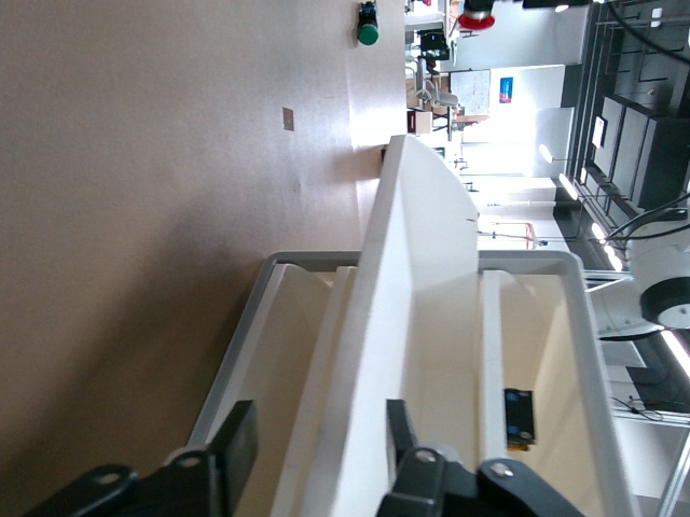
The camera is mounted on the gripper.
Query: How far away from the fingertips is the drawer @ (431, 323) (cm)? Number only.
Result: 22.0
